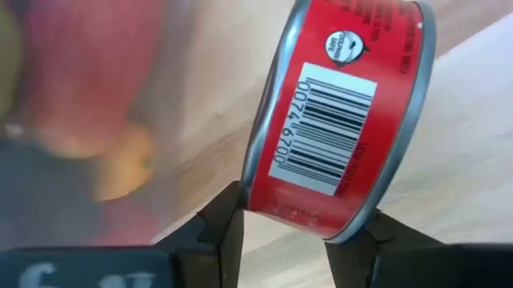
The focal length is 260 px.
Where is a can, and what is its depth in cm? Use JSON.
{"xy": [341, 107], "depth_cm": 5.7}
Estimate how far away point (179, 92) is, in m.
0.165
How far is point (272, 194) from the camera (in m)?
0.067
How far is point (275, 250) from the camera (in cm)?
16.7
